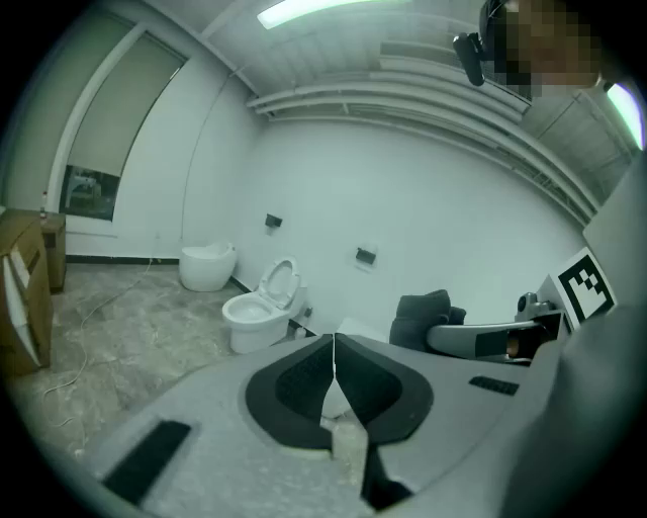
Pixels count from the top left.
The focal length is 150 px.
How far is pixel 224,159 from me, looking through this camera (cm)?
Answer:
Depth: 171.5 cm.
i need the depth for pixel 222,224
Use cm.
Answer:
Looks like 210.0 cm.
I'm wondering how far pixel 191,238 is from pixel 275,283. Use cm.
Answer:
The distance is about 162.3 cm.
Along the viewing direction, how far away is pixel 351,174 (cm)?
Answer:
Maybe 147.4 cm.
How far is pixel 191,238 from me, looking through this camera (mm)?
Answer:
Its depth is about 1743 mm.
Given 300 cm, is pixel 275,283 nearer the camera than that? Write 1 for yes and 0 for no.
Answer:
1
